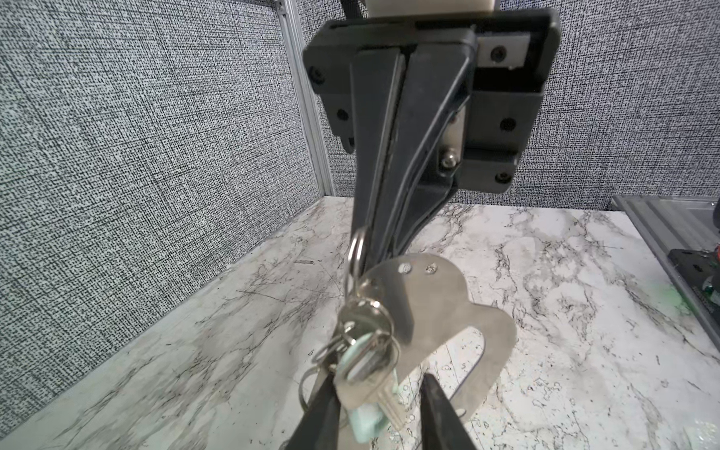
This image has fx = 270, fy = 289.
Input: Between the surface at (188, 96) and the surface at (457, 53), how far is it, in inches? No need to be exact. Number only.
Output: 22
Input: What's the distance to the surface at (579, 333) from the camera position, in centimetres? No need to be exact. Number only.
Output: 29
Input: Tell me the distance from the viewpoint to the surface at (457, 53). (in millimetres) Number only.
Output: 92
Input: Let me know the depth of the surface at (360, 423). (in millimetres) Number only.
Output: 90
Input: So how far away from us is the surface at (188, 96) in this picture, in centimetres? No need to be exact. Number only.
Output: 52
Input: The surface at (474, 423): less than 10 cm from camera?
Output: nope
